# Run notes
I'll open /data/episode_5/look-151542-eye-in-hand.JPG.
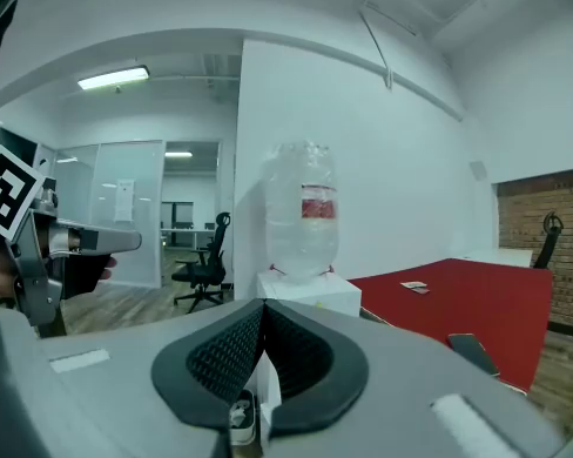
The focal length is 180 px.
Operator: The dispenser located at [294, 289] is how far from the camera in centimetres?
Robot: 51
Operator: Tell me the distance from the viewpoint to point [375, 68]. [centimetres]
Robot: 87
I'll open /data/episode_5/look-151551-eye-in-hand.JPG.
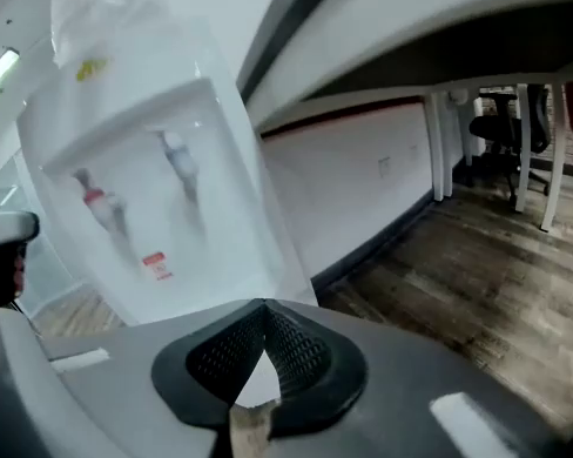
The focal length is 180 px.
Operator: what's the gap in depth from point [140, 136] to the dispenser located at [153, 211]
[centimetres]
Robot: 4
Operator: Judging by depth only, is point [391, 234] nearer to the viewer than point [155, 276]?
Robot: no
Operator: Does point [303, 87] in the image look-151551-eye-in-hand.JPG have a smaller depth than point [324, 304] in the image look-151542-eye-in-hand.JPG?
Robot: yes
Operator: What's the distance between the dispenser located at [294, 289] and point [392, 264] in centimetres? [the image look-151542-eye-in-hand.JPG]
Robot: 73
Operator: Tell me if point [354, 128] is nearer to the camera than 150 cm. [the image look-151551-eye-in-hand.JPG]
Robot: yes
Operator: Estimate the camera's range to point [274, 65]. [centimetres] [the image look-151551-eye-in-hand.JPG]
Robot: 15
